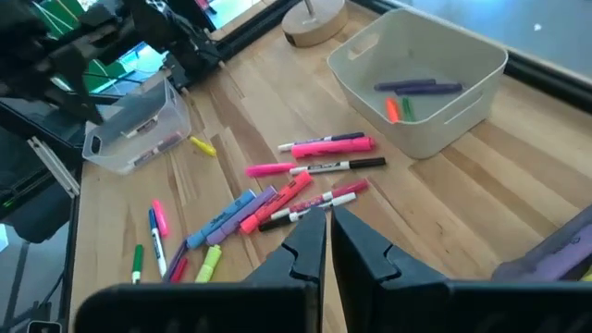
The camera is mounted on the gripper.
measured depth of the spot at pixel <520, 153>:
13.1 in.
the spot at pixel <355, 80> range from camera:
18.5 in.
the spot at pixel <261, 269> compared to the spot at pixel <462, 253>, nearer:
The spot at pixel <261, 269>.
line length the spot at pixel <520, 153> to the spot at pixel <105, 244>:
25.1 in.
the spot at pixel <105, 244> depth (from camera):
20.5 in.
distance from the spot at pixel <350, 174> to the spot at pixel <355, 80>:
6.4 in.
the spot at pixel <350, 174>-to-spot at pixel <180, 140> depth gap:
7.7 in.
